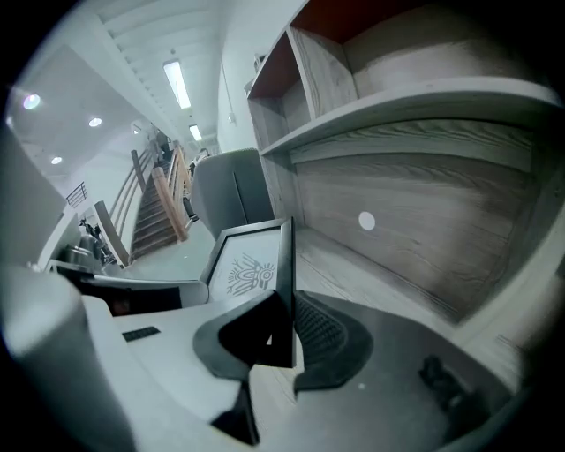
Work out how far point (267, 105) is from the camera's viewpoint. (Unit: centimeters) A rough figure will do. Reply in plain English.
From the viewpoint of this photo, point (267, 105) is 38 centimeters away.
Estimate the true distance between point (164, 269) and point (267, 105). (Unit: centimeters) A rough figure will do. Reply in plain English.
The estimated distance from point (267, 105) to point (164, 269) is 207 centimeters.
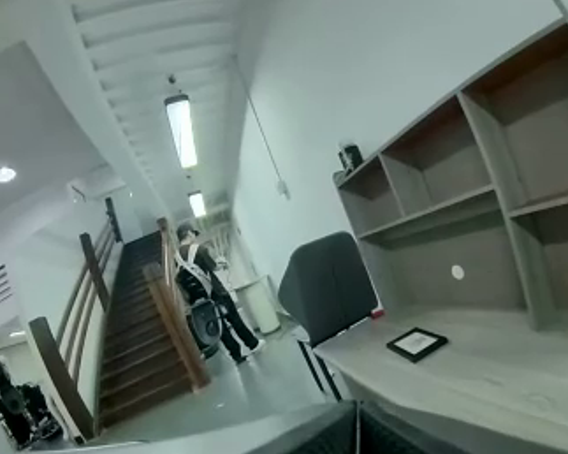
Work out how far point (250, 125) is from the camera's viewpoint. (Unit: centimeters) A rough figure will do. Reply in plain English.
From the viewpoint of this photo, point (250, 125) is 243 centimeters away.
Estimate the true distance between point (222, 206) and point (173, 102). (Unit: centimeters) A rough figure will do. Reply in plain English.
The estimated distance from point (173, 102) to point (222, 206) is 258 centimeters.
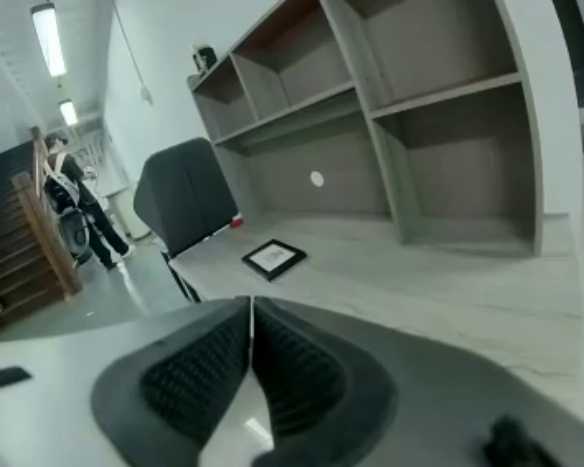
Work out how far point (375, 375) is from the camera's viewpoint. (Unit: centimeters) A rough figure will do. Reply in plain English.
From the viewpoint of this photo, point (375, 375) is 7 centimeters away.
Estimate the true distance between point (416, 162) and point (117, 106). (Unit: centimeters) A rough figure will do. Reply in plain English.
The estimated distance from point (117, 106) to point (416, 162) is 314 centimeters.
